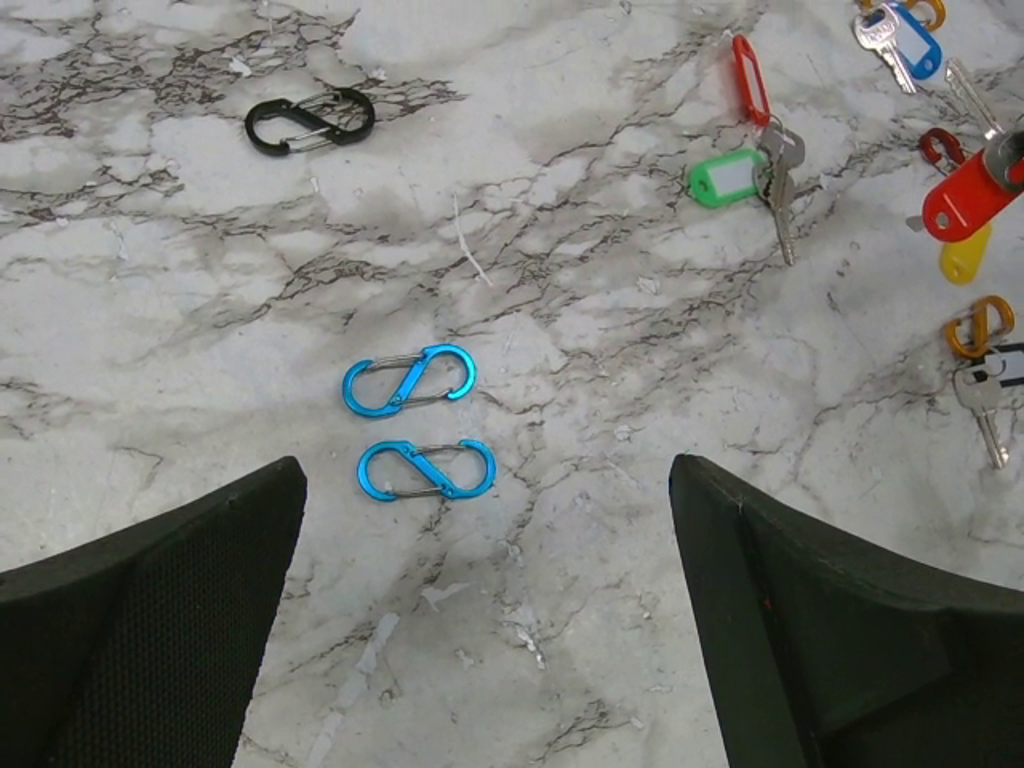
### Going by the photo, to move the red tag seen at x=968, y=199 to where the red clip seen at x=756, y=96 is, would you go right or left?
left

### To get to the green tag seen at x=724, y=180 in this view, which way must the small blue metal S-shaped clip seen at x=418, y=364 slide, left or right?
right

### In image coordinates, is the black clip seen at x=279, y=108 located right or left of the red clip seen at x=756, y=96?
left

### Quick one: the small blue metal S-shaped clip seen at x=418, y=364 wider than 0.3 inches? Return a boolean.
true

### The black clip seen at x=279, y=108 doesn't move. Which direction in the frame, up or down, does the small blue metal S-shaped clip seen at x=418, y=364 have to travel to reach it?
up

